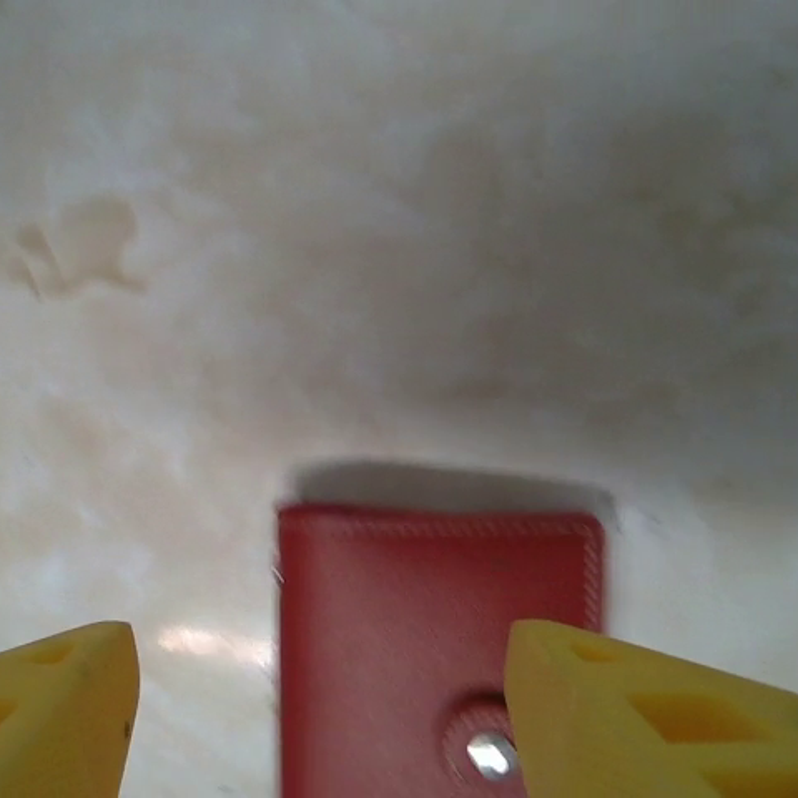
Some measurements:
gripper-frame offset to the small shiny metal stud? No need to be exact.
38 mm to the right, 59 mm down, 27 mm forward.
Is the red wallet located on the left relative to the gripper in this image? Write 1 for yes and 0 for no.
0
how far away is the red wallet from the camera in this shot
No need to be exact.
152 mm.
